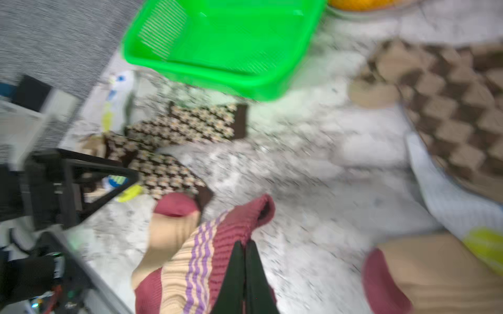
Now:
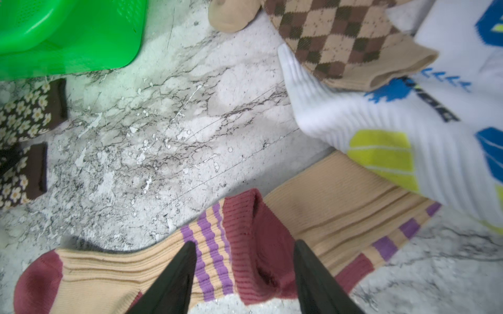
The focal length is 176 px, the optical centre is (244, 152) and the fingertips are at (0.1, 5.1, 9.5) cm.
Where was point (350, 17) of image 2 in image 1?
[485, 138]
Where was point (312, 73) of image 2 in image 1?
[443, 168]
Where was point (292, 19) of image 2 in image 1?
[428, 119]
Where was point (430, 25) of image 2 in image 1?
out of view
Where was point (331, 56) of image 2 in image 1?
[461, 160]
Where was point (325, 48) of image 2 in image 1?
[457, 152]
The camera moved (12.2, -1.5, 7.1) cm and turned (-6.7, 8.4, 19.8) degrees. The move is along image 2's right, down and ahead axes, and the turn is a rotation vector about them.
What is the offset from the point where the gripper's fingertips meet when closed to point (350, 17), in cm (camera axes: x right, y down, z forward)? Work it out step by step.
Same point in image 1: (485, 138)
Lens distortion: small
Corrected for the turn = (485, 138) rotated by (6.7, -8.4, -19.8) degrees = (412, 54)
Shift in x = 412 - 350 = 62 px
Pixels from centre = 412 - 244 = 168 px
Depth = (focal length * move right - pixels from centre * move ahead) / shift = (176 * 12.2 - 168 * 7.1) / 62 = (2147.2 - 1192.8) / 62 = 954.4 / 62 = 15.4 cm
Right of the camera ~ 9.3 cm
Down from the camera ~ -11.0 cm
From the fingertips = (right, down, depth) - fingertips = (9.3, -11.0, 15.4) - (0.1, 5.1, 9.5) = (9.2, -16.1, 5.9) cm
Would the fingertips close on that exact spot? no
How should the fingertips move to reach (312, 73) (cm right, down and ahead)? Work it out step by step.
Same point in image 1: (443, 168)
Lens distortion: small
Corrected for the turn = (443, 168) rotated by (6.7, -8.4, -19.8) degrees = (387, 91)
Shift in x = 387 - 312 = 75 px
Pixels from centre = 387 - 244 = 143 px
Depth = (focal length * move right - pixels from centre * move ahead) / shift = (176 * 12.2 - 143 * 7.1) / 75 = (2147.2 - 1015.3) / 75 = 1131.9 / 75 = 15.1 cm
Right of the camera ~ 5.9 cm
Down from the camera ~ -6.3 cm
From the fingertips = (right, down, depth) - fingertips = (5.9, -6.3, 15.1) - (0.1, 5.1, 9.5) = (5.8, -11.4, 5.6) cm
Would the fingertips close on that exact spot? no
